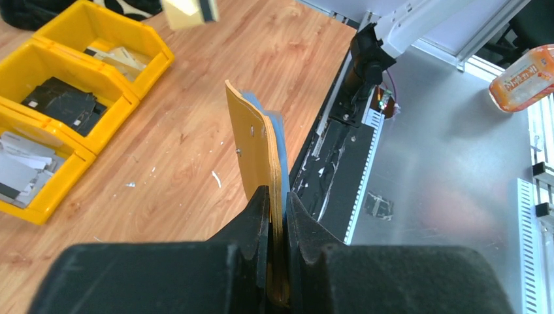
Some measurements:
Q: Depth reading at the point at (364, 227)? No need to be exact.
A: about 0.51 m
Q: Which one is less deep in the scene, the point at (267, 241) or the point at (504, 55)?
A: the point at (267, 241)
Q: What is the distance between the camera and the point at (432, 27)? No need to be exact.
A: about 0.47 m
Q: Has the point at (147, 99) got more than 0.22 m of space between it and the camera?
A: yes
